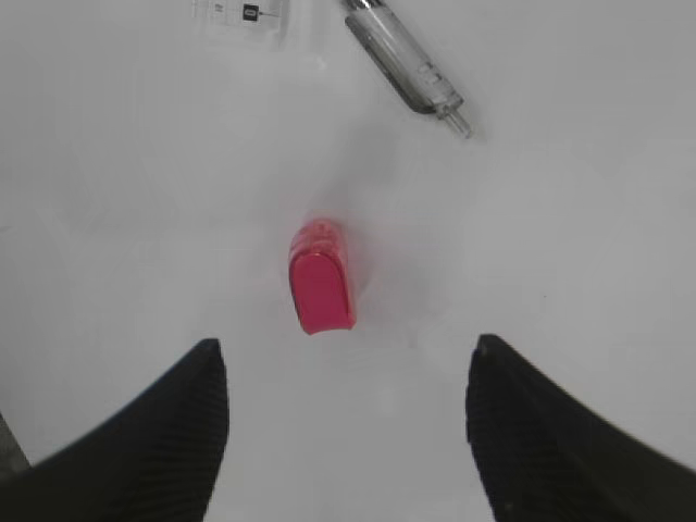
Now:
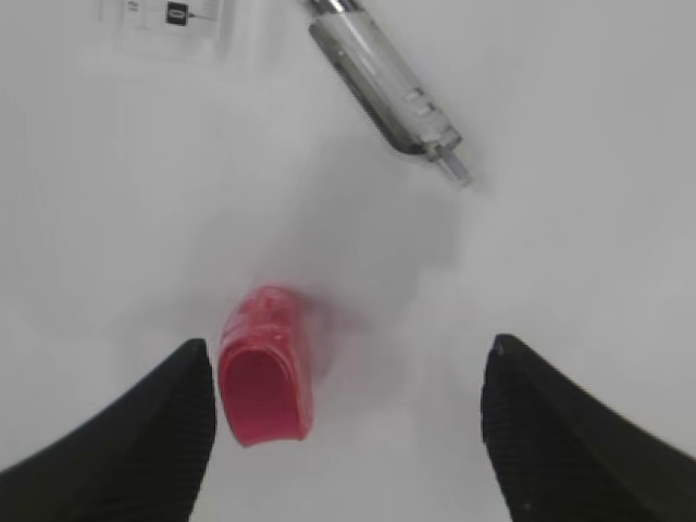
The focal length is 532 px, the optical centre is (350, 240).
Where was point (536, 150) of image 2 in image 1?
[522, 107]
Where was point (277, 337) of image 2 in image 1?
[330, 249]
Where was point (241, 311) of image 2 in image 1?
[302, 232]
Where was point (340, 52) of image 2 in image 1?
[369, 37]
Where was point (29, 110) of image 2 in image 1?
[140, 90]
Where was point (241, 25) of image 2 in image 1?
[295, 20]
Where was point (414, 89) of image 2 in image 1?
[426, 63]
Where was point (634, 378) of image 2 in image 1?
[606, 287]
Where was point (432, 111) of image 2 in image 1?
[439, 80]
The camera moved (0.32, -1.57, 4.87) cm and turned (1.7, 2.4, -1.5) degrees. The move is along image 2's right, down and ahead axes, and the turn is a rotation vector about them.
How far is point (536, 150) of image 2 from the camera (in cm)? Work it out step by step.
Match in image 1: (522, 107)
Lens distortion: small
Corrected for the turn = (522, 107) rotated by (-1.7, -2.4, 1.5) degrees = (500, 129)
Shift in x = 500 - 536 = -36 px
Pixels from centre = 500 - 350 = 150 px
Depth = (focal length * move right - pixels from centre * move ahead) / shift = (532 * 0.32 - 150 * 4.87) / (-36) = (170.24 - 730.5) / (-36) = -560.26 / (-36) = 15.6 cm
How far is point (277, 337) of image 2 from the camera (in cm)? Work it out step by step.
Match in image 1: (330, 249)
Lens distortion: small
Corrected for the turn = (330, 249) rotated by (-1.7, -2.4, 1.5) degrees = (307, 264)
Shift in y = 264 - 337 = -73 px
Pixels from centre = 264 - 240 = 24 px
Depth = (focal length * move down - pixels from centre * move ahead) / shift = (532 * (-1.57) - 24 * 4.87) / (-73) = (-835.24 - 116.88) / (-73) = -952.12 / (-73) = 13.0 cm
